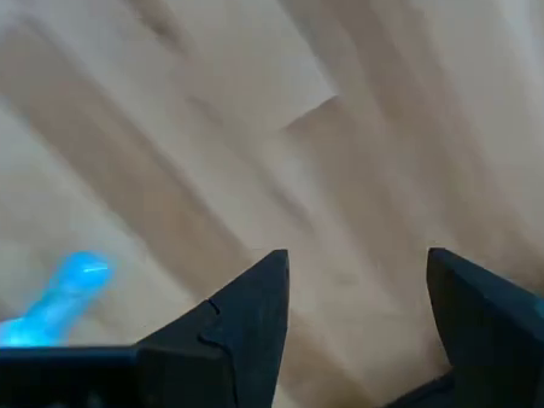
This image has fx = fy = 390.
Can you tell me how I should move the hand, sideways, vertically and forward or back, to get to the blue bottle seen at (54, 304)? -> 16.0 centimetres to the left, then 7.4 centimetres down, then 8.1 centimetres forward
